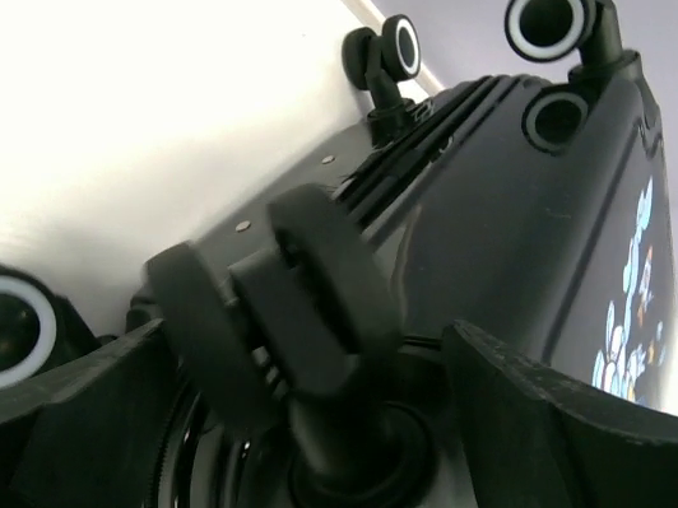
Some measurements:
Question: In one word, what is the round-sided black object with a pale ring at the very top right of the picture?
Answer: Wheel

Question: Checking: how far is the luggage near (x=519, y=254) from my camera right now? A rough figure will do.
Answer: I'd say 20 cm.

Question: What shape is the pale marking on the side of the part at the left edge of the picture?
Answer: A ring

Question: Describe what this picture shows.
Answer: A close-up, tilted view of the wheeled end of a shiny dark suitcase with a colourful design on one side, lying against a white surface, with dark gripper fingers at the bottom.

